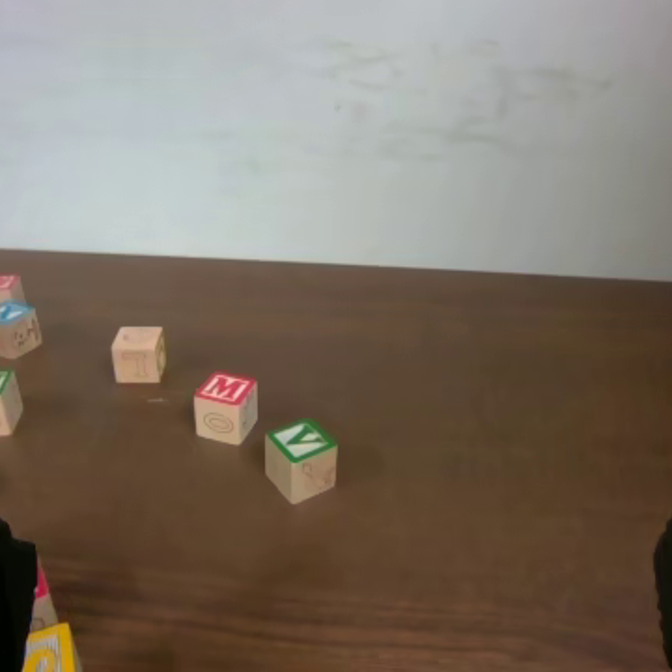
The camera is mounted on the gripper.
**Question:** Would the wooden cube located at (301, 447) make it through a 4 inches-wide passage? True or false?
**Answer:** true

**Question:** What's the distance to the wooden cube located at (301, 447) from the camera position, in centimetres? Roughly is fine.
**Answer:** approx. 33 centimetres

